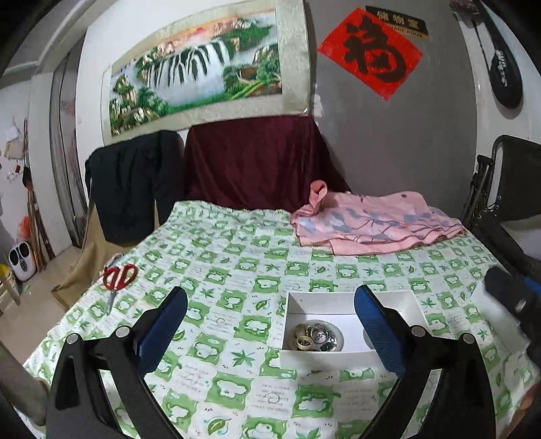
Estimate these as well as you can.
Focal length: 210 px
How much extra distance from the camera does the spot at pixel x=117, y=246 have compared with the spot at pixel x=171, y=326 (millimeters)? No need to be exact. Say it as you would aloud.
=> Seven hundred twelve millimetres.
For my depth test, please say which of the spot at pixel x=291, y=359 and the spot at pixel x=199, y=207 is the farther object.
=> The spot at pixel x=199, y=207.
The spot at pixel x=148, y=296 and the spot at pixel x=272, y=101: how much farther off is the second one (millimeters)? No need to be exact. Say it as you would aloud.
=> Three hundred thirty-eight millimetres.
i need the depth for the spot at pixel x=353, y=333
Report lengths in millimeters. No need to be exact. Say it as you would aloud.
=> Two hundred forty millimetres.
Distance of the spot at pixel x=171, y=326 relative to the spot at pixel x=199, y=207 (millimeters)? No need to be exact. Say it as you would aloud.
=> Five hundred ninety-one millimetres.
